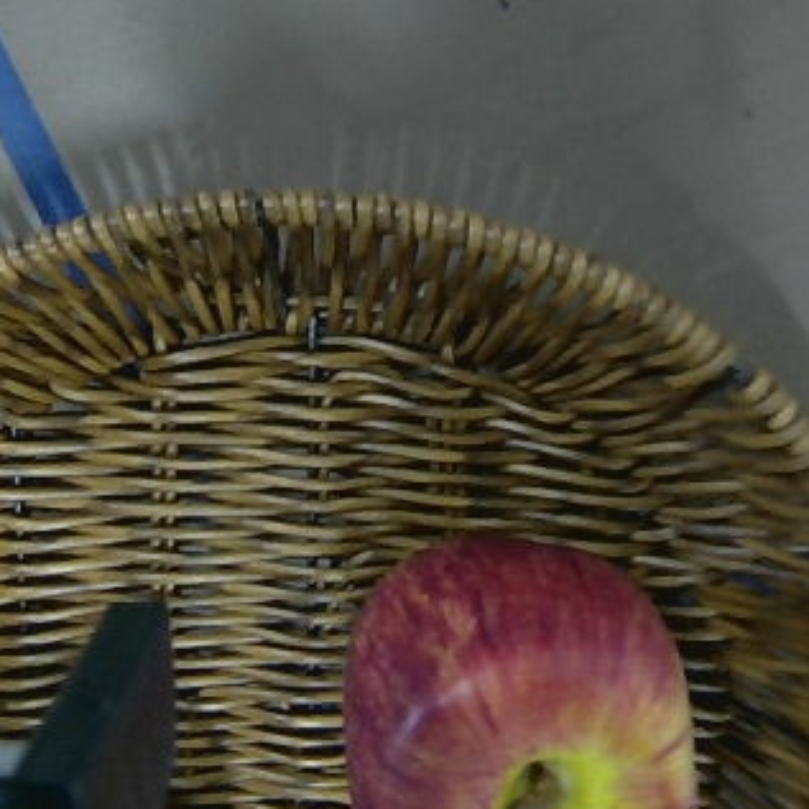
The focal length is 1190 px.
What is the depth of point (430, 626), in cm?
21.6
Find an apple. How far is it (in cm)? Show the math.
Position in the image: (519, 718)
Opposite edges: (345, 697), (687, 697)
Apparent span = 687 − 345 = 342 px
Actual span ≈ 6.2 cm
Distance = focal length × actual span / apparent span = 1190 × 6.2 / 342 = 21.6 cm
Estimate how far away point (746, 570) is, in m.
0.256
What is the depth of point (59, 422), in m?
0.258
